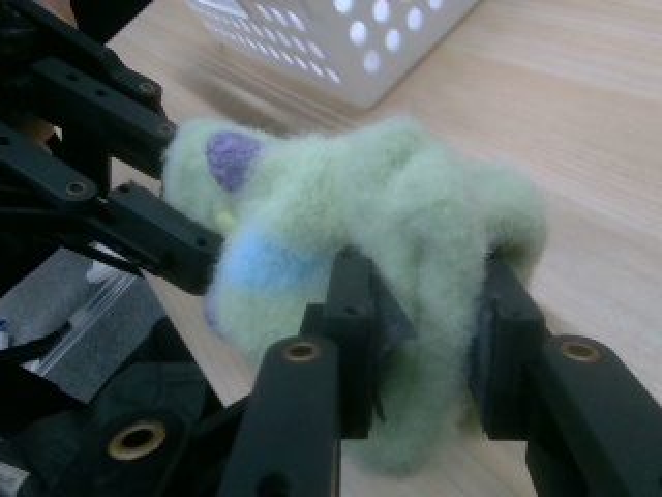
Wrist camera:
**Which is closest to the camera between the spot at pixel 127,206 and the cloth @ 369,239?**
The cloth @ 369,239

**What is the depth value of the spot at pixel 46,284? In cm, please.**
154.9 centimeters

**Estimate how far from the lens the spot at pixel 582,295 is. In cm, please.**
13.3 centimeters

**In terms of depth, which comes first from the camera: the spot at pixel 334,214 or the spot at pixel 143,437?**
The spot at pixel 143,437

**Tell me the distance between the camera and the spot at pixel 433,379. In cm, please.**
8.4 centimeters

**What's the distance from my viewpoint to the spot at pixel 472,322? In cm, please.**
8.0 centimeters

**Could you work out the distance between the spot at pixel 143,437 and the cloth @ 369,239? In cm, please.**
5.1 centimeters

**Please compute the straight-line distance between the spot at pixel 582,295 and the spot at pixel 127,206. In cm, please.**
13.7 centimeters

